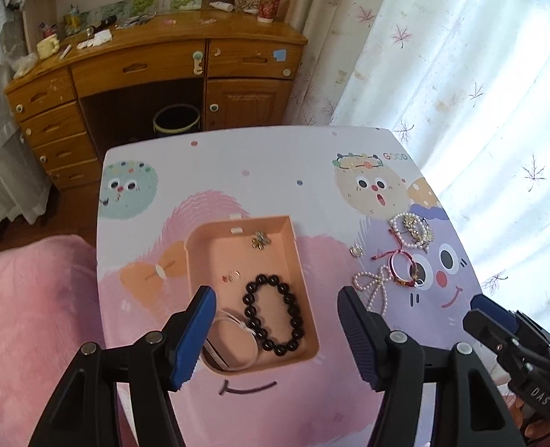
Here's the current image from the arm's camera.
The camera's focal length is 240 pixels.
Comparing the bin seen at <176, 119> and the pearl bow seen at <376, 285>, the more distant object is the bin.
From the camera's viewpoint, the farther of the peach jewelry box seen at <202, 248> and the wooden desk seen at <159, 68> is the wooden desk.
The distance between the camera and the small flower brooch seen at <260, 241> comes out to 32 cm.
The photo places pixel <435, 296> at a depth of 34 cm.
